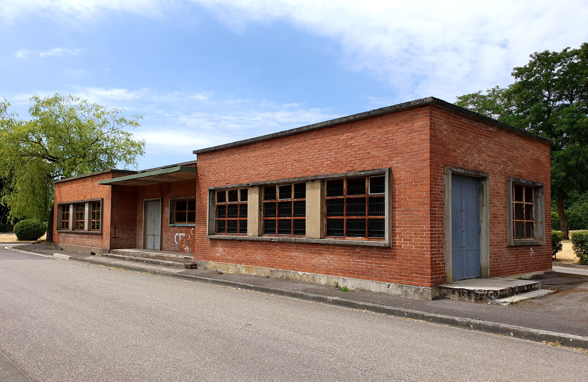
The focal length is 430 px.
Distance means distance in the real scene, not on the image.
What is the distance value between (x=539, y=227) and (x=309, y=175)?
6.69m

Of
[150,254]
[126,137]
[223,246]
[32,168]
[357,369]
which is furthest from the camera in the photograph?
[126,137]

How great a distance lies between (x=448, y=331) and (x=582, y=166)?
24.7 m

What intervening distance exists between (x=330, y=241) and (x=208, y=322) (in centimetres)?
431

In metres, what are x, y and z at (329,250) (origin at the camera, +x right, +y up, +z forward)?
(0.85, -1.44, 10.46)

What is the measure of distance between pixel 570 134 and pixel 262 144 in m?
23.2

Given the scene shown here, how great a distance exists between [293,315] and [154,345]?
2684 mm

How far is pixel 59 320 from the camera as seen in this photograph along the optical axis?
678 centimetres

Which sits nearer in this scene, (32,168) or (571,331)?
(571,331)

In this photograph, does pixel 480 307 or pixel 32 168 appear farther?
pixel 32 168

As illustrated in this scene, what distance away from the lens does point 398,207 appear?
9086mm

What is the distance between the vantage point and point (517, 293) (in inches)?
347

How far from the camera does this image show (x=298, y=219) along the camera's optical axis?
11.4 meters

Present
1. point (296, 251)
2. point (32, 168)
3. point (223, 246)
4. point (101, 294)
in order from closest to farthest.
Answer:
point (101, 294) → point (296, 251) → point (223, 246) → point (32, 168)

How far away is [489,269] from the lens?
10078 mm

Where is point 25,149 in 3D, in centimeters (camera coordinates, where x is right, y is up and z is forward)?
(-1772, 274, 2833)

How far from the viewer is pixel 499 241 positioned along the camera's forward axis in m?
10.4

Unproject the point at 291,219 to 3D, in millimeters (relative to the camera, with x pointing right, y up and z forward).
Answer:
(-76, -766, 11672)

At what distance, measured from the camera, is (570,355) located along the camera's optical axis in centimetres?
539

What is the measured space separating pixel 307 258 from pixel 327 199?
1.60 m

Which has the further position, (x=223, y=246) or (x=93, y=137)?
(x=93, y=137)

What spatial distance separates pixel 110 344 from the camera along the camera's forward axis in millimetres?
5477

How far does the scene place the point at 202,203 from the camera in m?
14.4
